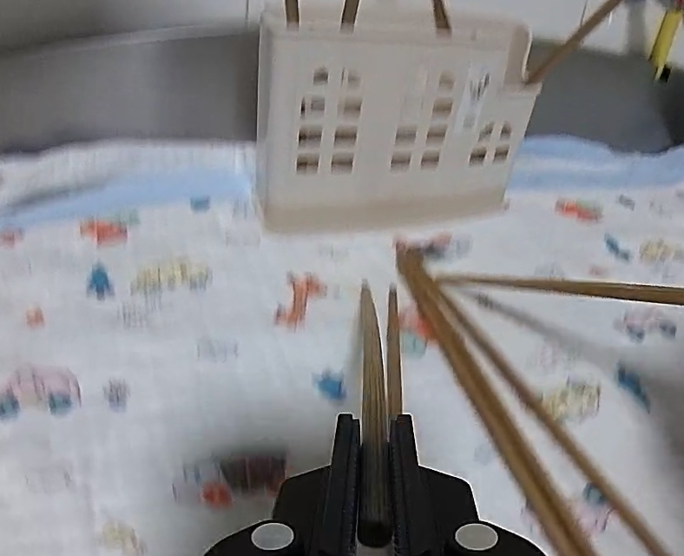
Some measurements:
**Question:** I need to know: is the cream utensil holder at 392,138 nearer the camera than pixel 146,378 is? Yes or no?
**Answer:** no

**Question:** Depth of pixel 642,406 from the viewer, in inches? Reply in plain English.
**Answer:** From the lens, pixel 642,406 is about 10.5 inches away.

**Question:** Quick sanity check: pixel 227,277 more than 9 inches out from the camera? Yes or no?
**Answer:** yes

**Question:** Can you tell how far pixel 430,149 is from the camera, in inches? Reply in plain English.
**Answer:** The range from the camera to pixel 430,149 is 13.5 inches.

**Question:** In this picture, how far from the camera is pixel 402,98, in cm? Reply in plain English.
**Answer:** Pixel 402,98 appears at a camera distance of 31.0 centimeters.

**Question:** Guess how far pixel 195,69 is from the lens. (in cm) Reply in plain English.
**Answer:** In camera coordinates, pixel 195,69 has a depth of 37.1 centimeters.

